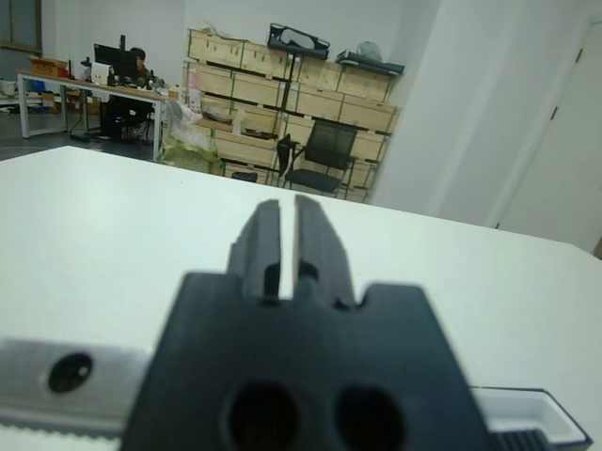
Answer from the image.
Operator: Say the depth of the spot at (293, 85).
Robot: approx. 2.78 m
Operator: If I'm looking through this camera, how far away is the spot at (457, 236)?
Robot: approx. 0.61 m
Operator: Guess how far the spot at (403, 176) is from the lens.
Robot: approx. 2.56 m
